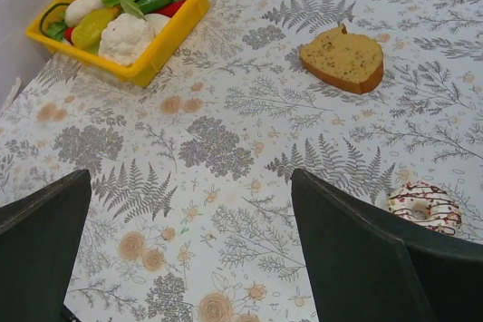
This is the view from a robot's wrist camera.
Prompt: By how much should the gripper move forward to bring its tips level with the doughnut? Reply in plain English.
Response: Along the gripper's pointing direction, the doughnut lies ahead of the fingertips by 4.2 in.

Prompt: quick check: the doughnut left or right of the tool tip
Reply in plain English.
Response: The doughnut is positioned to the gripper's right.

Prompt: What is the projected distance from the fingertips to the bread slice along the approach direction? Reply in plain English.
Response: Counting only the direction the gripper points, the bread slice is ahead of the jaw tips by 12.7 in.

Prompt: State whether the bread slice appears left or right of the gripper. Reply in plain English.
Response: With respect to the fingers, the bread slice is located on the right.

